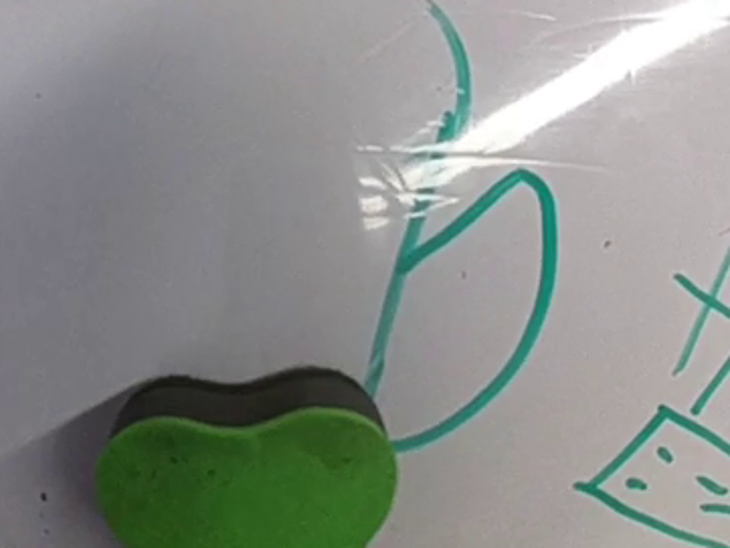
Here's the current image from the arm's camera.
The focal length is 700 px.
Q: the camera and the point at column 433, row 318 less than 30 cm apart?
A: yep
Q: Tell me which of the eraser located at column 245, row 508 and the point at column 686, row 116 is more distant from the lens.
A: the point at column 686, row 116
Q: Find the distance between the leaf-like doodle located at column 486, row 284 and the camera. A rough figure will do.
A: 11 cm
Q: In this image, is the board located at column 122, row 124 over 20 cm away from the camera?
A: nope
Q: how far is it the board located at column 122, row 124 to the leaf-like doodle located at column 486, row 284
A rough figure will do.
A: 6 cm
